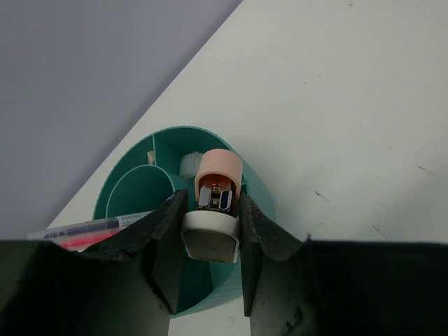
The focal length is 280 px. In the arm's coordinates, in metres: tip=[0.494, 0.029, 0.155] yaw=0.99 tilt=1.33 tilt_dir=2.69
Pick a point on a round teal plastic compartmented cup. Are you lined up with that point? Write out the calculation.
Round teal plastic compartmented cup: pixel (183, 130)
Spot straight below the gripper: (212, 201)
Gap right in the picture ≈ -0.051 m
Gap up in the picture ≈ 0.080 m
Picture right, in the arm's axes = (cos(yaw), sin(yaw)) = (cos(0.99), sin(0.99)) = (0.549, 0.836)
Picture up, in the arm's axes = (-sin(yaw), cos(yaw)) = (-0.836, 0.549)
Move = gap right × picture right + gap up × picture up = -0.051 × (0.549, 0.836) + 0.080 × (-0.836, 0.549) = (-0.095, 0.001) m
Target = tip + move = (0.494, 0.029) + (-0.095, 0.001) = (0.399, 0.030) m
Length of the move = √((-0.095)² + 0.001²) = 0.095 m
Lined up (within 0.02 m)? 0.095 ≥ 0.02, so no
